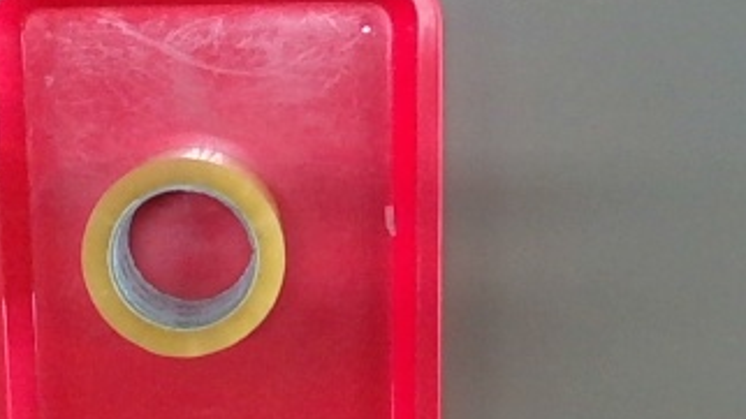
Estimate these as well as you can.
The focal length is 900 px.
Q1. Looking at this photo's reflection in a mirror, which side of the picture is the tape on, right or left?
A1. right

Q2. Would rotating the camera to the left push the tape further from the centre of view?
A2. no

